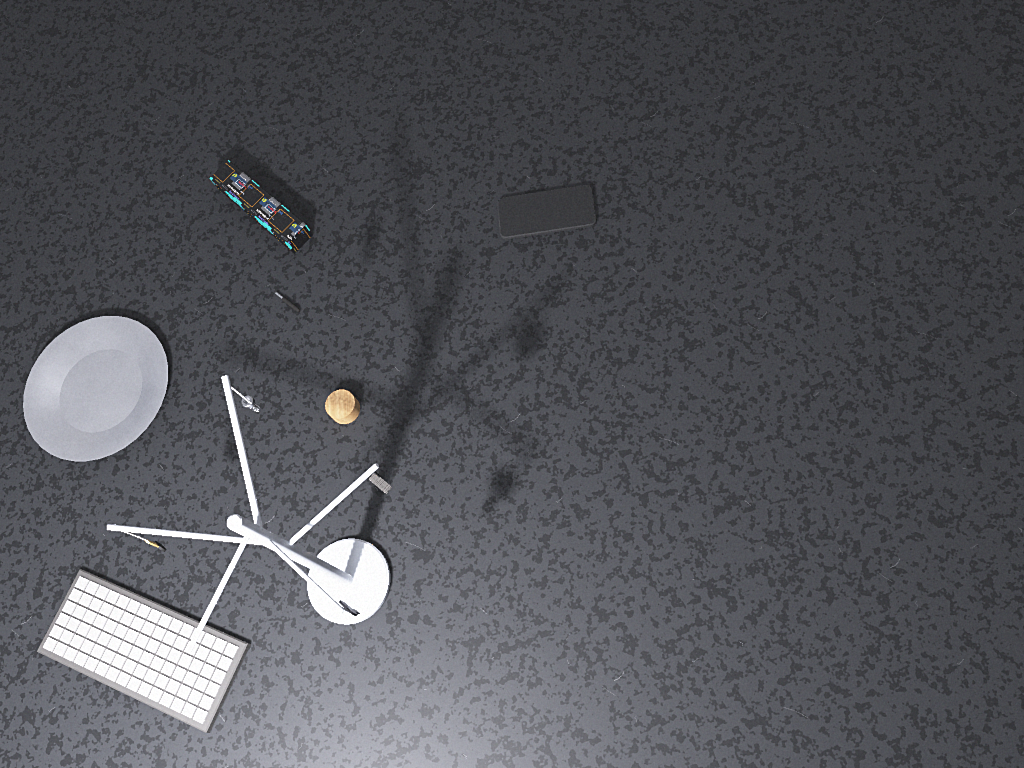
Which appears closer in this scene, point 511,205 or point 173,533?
point 173,533

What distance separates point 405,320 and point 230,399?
1.509 feet

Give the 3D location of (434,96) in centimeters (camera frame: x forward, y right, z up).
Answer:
(170.5, -13.3, 49.5)

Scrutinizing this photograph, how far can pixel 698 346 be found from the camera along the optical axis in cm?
147.1

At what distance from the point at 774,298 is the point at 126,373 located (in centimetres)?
103.1

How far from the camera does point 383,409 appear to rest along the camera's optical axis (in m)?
1.517

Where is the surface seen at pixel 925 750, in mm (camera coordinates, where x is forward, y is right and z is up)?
(1238, 517, -458)

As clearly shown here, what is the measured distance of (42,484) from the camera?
1.565 metres

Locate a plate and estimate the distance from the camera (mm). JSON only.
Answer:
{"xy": [95, 388], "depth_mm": 1606}

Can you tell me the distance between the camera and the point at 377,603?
55.09 inches

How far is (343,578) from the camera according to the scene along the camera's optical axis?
137.9 centimetres

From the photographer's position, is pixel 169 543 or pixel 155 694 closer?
pixel 155 694

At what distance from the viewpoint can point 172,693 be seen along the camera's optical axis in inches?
55.17

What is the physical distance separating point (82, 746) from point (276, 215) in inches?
33.54

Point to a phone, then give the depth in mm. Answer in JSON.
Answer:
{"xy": [546, 212], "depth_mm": 1581}

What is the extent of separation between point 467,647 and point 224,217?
0.839 meters

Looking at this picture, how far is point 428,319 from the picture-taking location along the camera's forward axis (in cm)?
155.8

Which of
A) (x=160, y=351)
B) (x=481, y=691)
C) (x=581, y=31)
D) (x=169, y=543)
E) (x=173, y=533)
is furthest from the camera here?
(x=581, y=31)

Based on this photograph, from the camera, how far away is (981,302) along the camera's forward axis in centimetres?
142.5
